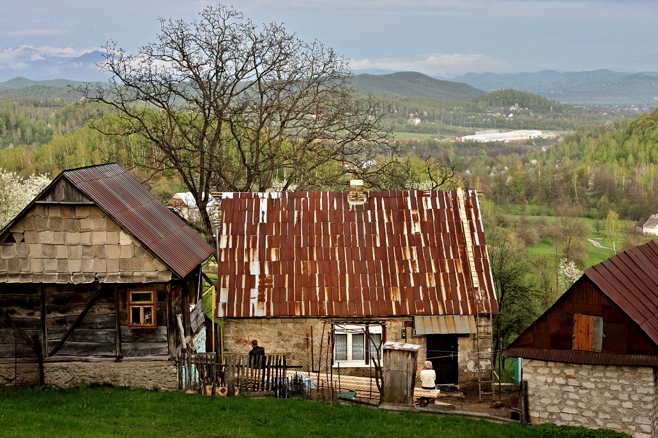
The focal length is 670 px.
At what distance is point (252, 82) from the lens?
3094 cm

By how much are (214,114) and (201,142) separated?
8.90ft

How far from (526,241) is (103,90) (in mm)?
56872

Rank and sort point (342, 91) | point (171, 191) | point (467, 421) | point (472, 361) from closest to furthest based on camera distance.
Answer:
point (467, 421) < point (472, 361) < point (342, 91) < point (171, 191)

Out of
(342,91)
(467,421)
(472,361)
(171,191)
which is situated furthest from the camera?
(171,191)

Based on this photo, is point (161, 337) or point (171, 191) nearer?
point (161, 337)

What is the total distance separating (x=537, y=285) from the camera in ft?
159

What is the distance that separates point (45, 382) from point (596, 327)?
14.6 metres

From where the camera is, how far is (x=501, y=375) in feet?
80.9

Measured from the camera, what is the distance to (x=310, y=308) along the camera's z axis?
2047 centimetres

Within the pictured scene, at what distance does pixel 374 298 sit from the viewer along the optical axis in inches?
814

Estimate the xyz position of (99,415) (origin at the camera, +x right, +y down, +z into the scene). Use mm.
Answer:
(-5024, 4314, 14750)

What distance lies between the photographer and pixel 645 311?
1733 cm

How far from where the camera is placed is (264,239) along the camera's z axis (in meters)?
22.2

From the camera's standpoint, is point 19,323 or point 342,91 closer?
point 19,323

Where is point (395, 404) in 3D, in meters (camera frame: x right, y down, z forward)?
(1.70, 4.77, 17.02)

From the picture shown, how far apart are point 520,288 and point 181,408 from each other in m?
21.7

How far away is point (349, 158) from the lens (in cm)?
3298

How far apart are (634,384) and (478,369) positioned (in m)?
4.97

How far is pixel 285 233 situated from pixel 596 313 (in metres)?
10.1

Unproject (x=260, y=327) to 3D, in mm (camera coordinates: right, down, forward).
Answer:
(-2103, 3323, 20506)

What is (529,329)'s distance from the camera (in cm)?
1775

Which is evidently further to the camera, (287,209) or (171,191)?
(171,191)
